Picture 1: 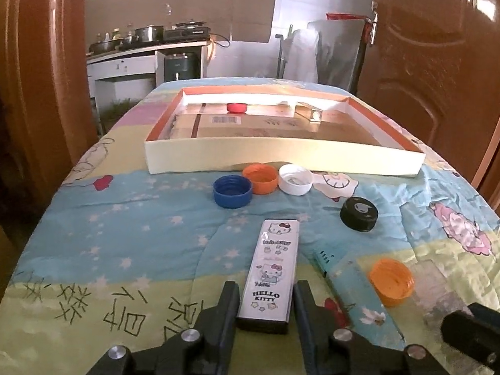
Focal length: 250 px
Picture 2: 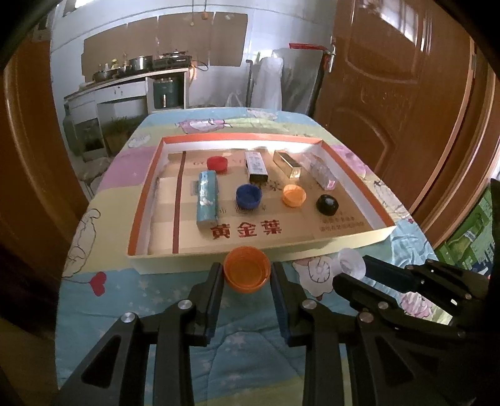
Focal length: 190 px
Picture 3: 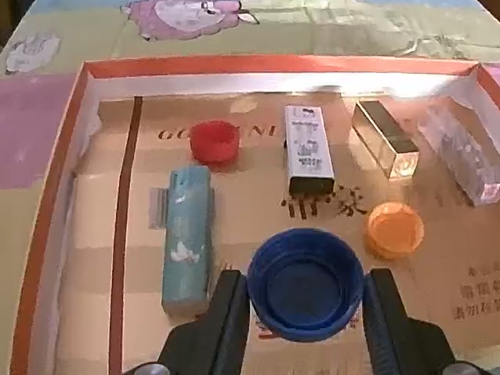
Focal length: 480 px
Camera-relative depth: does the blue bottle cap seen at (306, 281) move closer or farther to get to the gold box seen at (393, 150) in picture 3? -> Farther.
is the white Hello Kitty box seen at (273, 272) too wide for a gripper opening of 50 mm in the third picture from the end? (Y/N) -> N.
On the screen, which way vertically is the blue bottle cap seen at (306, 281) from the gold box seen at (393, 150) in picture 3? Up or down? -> Down.
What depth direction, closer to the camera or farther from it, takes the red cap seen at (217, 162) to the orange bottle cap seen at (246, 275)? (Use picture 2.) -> Closer.
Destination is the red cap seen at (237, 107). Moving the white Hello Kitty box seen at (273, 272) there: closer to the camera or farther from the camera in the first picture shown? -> Farther.
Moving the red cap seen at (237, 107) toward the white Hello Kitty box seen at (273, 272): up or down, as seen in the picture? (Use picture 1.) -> Down.
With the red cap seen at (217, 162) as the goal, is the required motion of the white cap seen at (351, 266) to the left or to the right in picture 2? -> Left.
